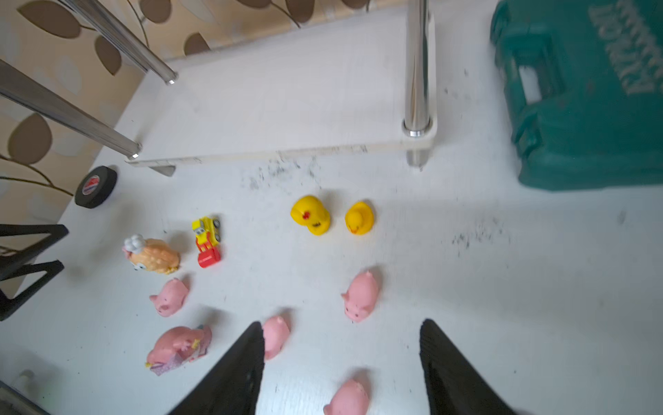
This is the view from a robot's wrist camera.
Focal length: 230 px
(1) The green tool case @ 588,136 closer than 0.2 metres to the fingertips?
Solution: nope
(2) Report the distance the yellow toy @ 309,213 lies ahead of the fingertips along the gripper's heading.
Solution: Approx. 0.188 metres.
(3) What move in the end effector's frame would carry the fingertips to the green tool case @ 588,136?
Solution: The hand-frame displacement from the fingertips to the green tool case @ 588,136 is 0.226 metres to the right, 0.045 metres up and 0.152 metres forward.
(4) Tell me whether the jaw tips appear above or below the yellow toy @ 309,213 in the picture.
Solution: In the picture, the jaw tips are below the yellow toy @ 309,213.
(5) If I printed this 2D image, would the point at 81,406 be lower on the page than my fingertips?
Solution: Yep.
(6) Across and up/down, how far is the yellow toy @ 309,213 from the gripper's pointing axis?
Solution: Aligning the claw with the yellow toy @ 309,213 in the gripper's own frame takes 0.035 metres to the left and 0.050 metres down.
